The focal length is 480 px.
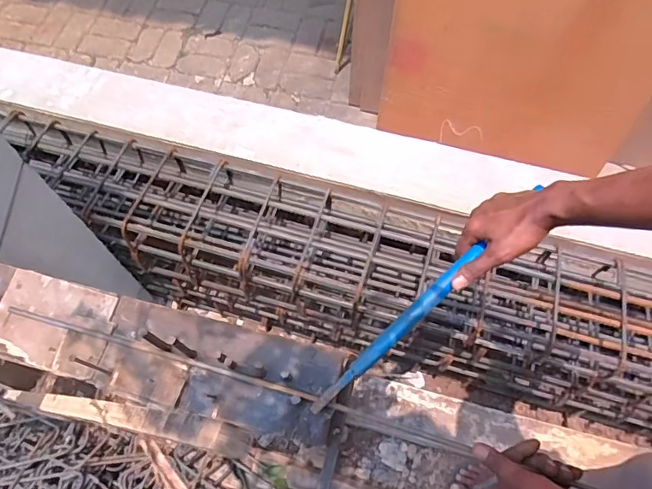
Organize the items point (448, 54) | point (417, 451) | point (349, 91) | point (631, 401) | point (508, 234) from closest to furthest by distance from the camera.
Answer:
point (508, 234) < point (631, 401) < point (417, 451) < point (448, 54) < point (349, 91)

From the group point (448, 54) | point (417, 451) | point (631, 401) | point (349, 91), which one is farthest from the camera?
point (349, 91)

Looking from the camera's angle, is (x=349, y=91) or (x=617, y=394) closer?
(x=617, y=394)

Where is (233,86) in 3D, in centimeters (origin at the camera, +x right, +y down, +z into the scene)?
(-42.1, -71.9, 223.3)

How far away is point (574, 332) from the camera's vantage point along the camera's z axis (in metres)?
1.026

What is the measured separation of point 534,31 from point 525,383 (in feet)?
3.508

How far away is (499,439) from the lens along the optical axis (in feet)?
4.171

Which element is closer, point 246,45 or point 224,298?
point 224,298

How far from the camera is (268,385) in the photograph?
60.8 cm

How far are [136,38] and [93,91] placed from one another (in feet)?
4.213

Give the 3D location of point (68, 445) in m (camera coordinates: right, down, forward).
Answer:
(-0.676, 0.529, 1.265)

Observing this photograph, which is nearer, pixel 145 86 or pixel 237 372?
pixel 237 372

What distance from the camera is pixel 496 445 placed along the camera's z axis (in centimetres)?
127.4

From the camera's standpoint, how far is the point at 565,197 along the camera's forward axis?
0.540 m

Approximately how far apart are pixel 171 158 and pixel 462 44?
89.1 cm

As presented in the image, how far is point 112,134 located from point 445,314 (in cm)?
96.8

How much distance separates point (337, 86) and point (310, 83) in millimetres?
122

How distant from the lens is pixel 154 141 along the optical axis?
1.275 meters

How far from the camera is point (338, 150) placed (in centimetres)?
124.5

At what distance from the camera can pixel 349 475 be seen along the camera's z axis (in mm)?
1277

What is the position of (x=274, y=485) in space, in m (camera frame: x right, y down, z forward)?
(-0.133, 0.624, 1.243)

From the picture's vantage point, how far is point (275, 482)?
1.244m

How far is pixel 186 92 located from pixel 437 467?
1.232m
